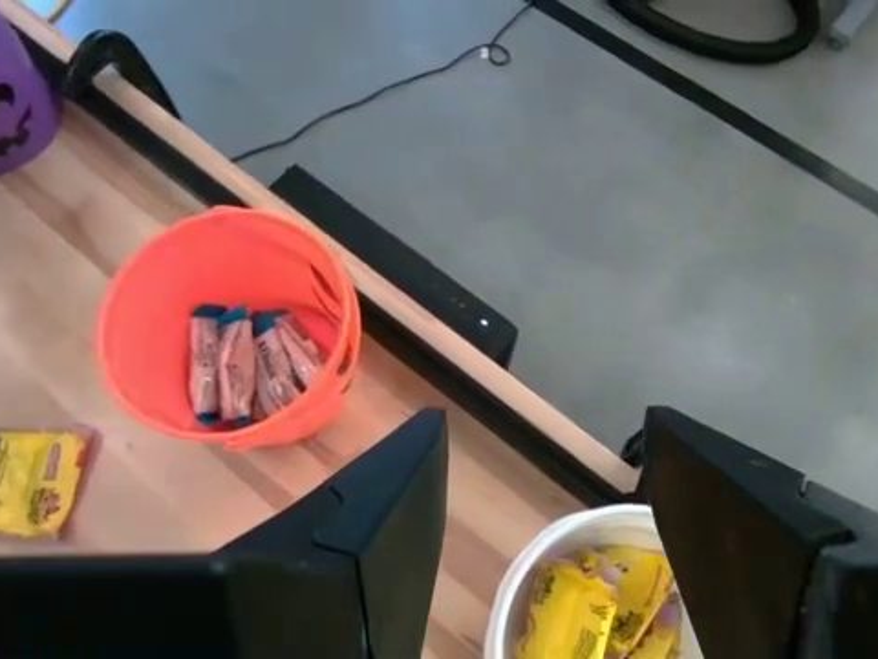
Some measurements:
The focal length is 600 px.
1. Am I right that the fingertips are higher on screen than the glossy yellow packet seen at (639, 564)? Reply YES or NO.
YES
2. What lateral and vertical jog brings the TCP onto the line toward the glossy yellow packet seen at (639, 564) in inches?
3.0 inches to the right / 8.3 inches down
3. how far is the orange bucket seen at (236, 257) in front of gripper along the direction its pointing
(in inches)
11.8 inches
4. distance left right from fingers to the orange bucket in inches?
7.5 inches to the left
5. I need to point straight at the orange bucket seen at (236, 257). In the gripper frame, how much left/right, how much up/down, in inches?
7.5 inches to the left / 1.6 inches down
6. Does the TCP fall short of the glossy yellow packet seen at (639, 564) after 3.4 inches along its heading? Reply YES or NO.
YES
